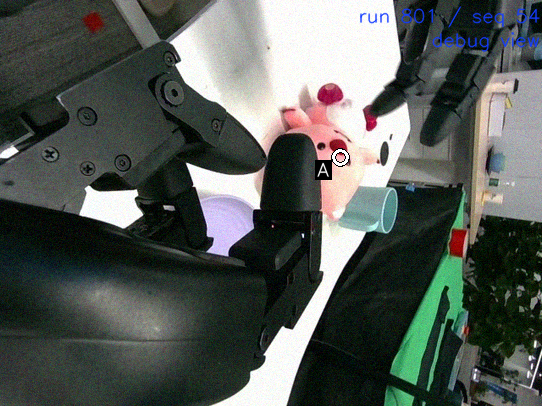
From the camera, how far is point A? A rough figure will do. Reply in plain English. Around 42 cm.
